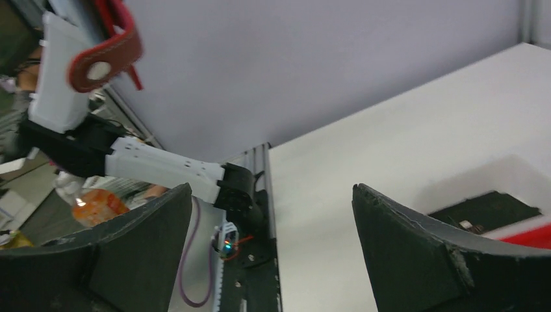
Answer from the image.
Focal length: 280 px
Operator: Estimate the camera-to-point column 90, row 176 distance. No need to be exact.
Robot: 46 cm.
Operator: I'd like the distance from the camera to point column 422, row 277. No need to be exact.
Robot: 8 cm.
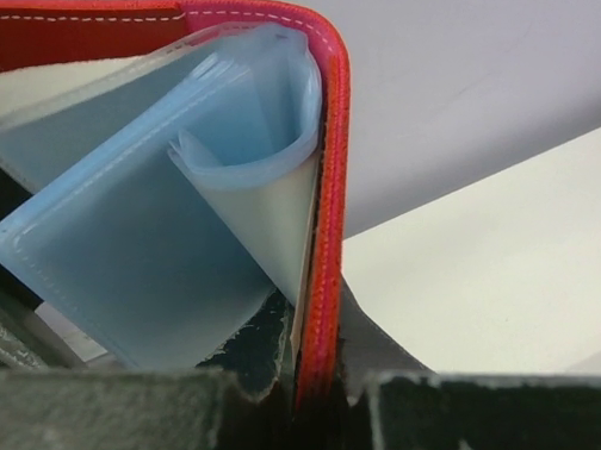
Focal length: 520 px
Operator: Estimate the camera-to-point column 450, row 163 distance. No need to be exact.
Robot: 80 cm.
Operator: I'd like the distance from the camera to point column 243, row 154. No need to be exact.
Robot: 10 cm.
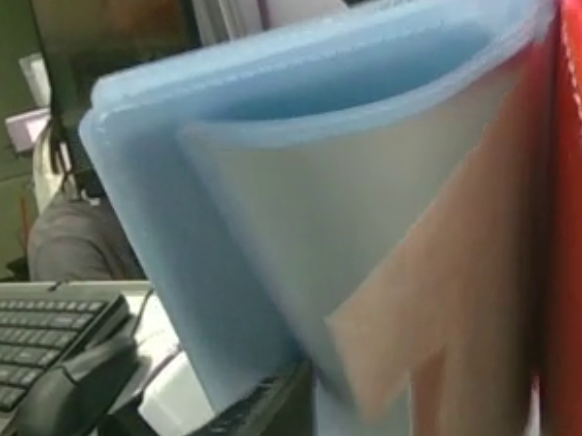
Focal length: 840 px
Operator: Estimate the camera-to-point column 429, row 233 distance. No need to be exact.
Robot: 12 cm.
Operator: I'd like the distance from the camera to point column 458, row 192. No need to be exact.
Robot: 12 cm.
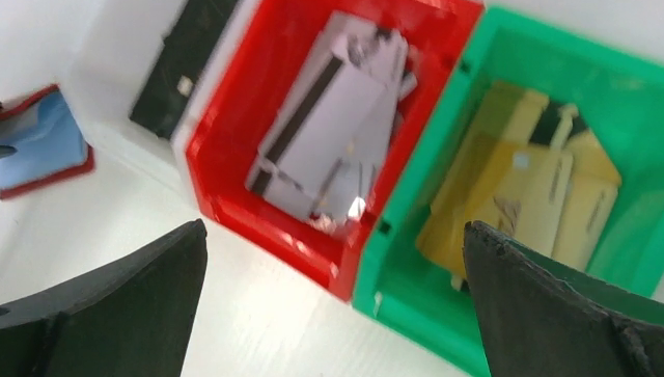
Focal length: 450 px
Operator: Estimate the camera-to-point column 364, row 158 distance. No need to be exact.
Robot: 29 cm.
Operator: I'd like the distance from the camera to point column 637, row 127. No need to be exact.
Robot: 23 cm.
